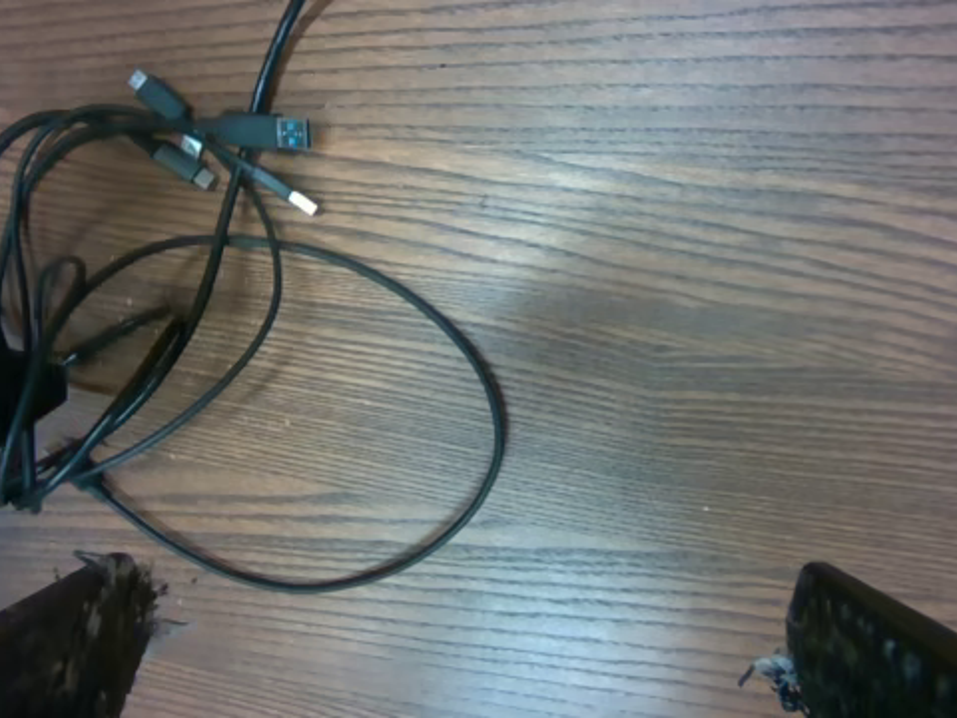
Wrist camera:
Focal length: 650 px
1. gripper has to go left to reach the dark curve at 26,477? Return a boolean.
true
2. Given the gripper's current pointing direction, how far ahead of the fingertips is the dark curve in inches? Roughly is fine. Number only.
5
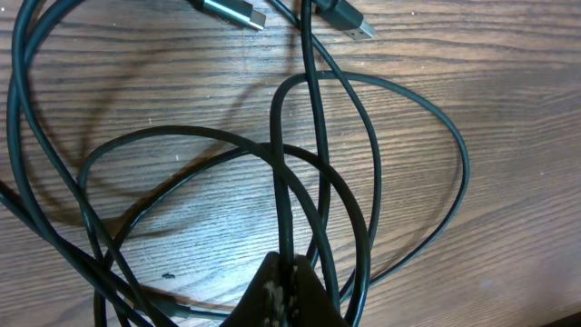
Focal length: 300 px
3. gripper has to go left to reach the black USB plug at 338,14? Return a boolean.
false
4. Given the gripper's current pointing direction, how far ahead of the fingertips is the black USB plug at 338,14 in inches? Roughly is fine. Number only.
3
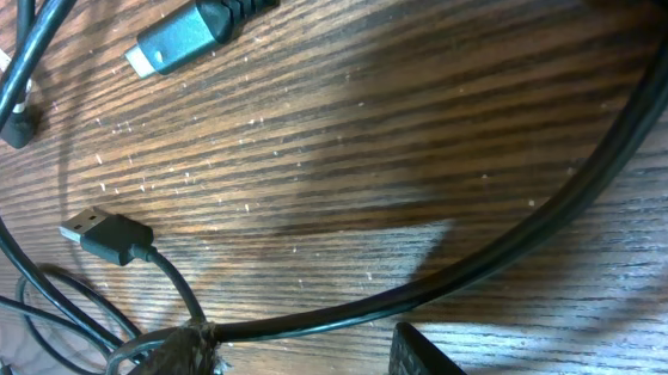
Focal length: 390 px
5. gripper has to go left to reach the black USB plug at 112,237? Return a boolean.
true
